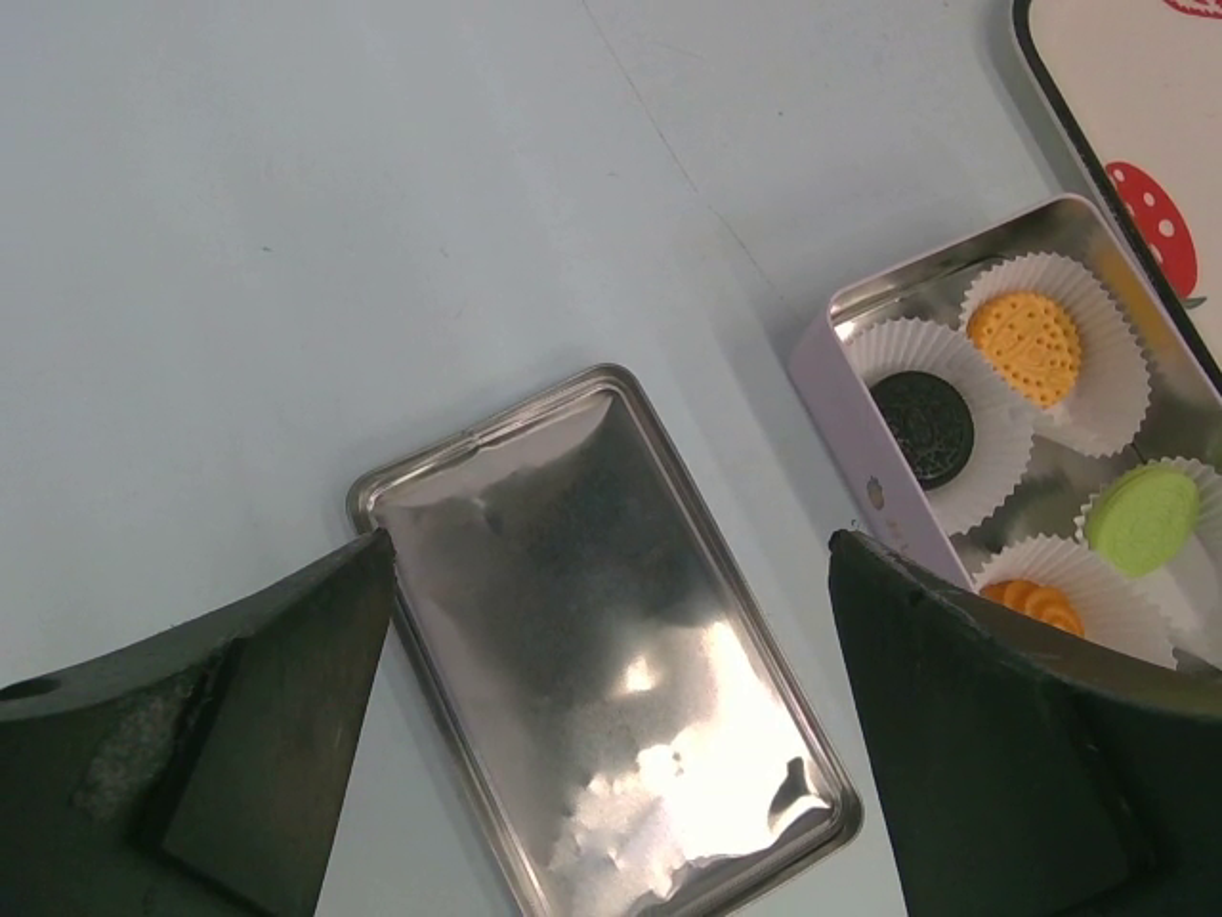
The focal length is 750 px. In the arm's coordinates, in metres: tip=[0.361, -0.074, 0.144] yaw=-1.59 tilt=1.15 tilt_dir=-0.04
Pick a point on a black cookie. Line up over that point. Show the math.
Black cookie: at (927, 415)
Going straight down, the gripper lands at: (604, 606)
Offset right in the image ≈ 0.126 m
Offset up in the image ≈ 0.070 m
Image right, in the arm's axes = (cos(yaw), sin(yaw)) = (cos(-1.59), sin(-1.59)) = (-0.019, -1.000)
Image up, in the arm's axes = (-sin(yaw), cos(yaw)) = (1.000, -0.019)
Move = offset right × image right + offset up × image up = 0.126 × (-0.019, -1.000) + 0.070 × (1.000, -0.019) = (0.068, -0.127) m
New position = tip + move = (0.361, -0.074) + (0.068, -0.127) = (0.429, -0.201) m
Length of the move = √(0.068² + (-0.127)²) = 0.144 m
Lined up already (within 0.02 m)? 0.144 ≥ 0.02, so no
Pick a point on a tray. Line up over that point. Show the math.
Tray: at (646, 765)
Going straight down, the gripper lands at: (604, 606)
Offset right in the image ≈ 0.015 m
Offset up in the image ≈ -0.056 m
Image right, in the arm's axes = (cos(yaw), sin(yaw)) = (cos(-1.59), sin(-1.59)) = (-0.019, -1.000)
Image up, in the arm's axes = (-sin(yaw), cos(yaw)) = (1.000, -0.019)
Move = offset right × image right + offset up × image up = 0.015 × (-0.019, -1.000) + (-0.056) × (1.000, -0.019) = (-0.056, -0.014) m
New position = tip + move = (0.361, -0.074) + (-0.056, -0.014) = (0.305, -0.088) m
Length of the move = √((-0.056)² + (-0.014)²) = 0.058 m
Lined up already (within 0.02 m)? 0.058 ≥ 0.02, so no
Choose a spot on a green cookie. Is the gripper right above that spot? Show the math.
Green cookie: at (1142, 520)
Going straight down, the gripper lands at: (604, 606)
Offset right in the image ≈ 0.199 m
Offset up in the image ≈ 0.028 m
Image right, in the arm's axes = (cos(yaw), sin(yaw)) = (cos(-1.59), sin(-1.59)) = (-0.019, -1.000)
Image up, in the arm's axes = (-sin(yaw), cos(yaw)) = (1.000, -0.019)
Move = offset right × image right + offset up × image up = 0.199 × (-0.019, -1.000) + 0.028 × (1.000, -0.019) = (0.024, -0.200) m
New position = tip + move = (0.361, -0.074) + (0.024, -0.200) = (0.385, -0.274) m
Length of the move = √(0.024² + (-0.200)²) = 0.201 m
Lined up (within 0.02 m)? 0.201 ≥ 0.02, so no
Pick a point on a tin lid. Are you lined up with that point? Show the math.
Tin lid: at (1127, 71)
Going straight down, the gripper lands at: (604, 606)
Offset right in the image ≈ 0.242 m
Offset up in the image ≈ 0.240 m
Image right, in the arm's axes = (cos(yaw), sin(yaw)) = (cos(-1.59), sin(-1.59)) = (-0.019, -1.000)
Image up, in the arm's axes = (-sin(yaw), cos(yaw)) = (1.000, -0.019)
Move = offset right × image right + offset up × image up = 0.242 × (-0.019, -1.000) + 0.240 × (1.000, -0.019) = (0.235, -0.247) m
New position = tip + move = (0.361, -0.074) + (0.235, -0.247) = (0.596, -0.321) m
Length of the move = √(0.235² + (-0.247)²) = 0.341 m
Lined up (within 0.02 m)? 0.341 ≥ 0.02, so no
